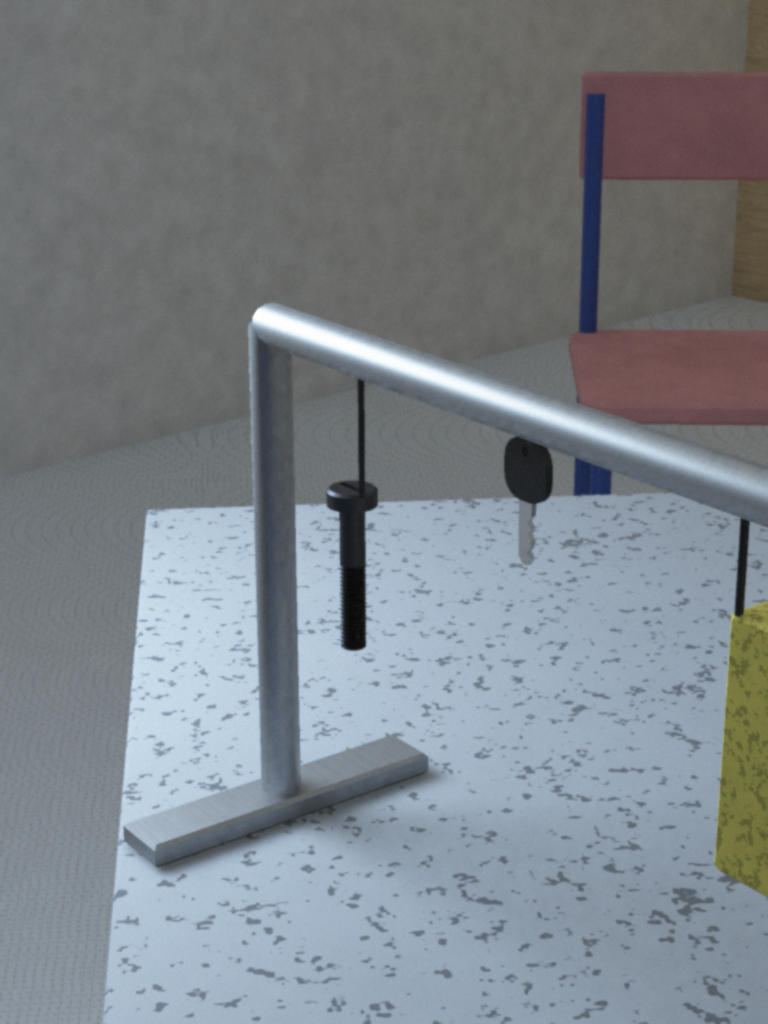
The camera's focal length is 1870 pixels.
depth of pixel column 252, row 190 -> about 3929 millimeters
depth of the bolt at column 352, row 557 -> about 825 millimeters
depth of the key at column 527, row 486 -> about 718 millimeters
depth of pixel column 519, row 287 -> about 4562 millimeters
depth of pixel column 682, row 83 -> about 2753 millimeters
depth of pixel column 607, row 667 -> about 1083 millimeters
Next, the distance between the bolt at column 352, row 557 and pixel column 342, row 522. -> about 16 millimeters
